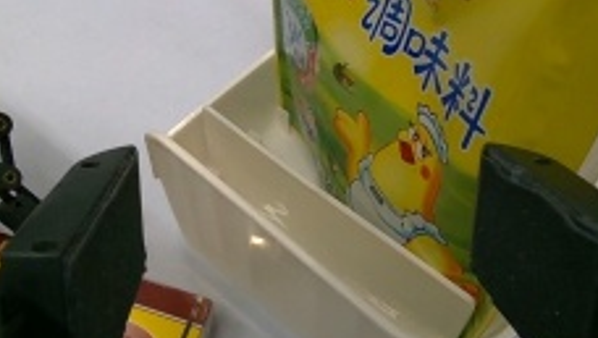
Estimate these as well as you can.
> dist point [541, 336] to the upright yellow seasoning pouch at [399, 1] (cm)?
10.4 centimetres
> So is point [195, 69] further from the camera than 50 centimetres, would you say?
no
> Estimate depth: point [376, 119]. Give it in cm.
18.4 centimetres
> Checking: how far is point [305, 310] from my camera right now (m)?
0.194 metres
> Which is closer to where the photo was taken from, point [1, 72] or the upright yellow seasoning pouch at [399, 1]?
the upright yellow seasoning pouch at [399, 1]
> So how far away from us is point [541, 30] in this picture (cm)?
11.4 centimetres
